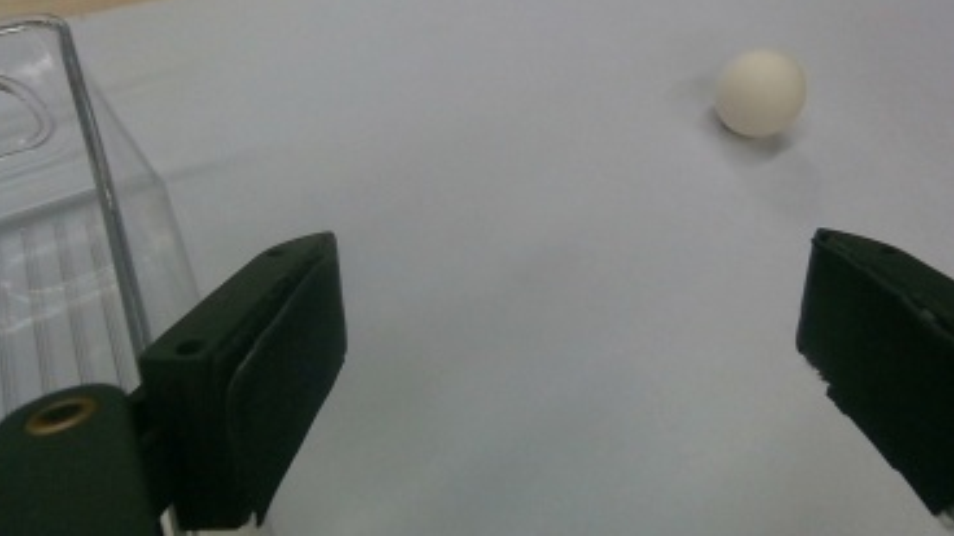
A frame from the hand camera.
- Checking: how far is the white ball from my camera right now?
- ~24.7 centimeters
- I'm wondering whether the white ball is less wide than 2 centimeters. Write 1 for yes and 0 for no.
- 0
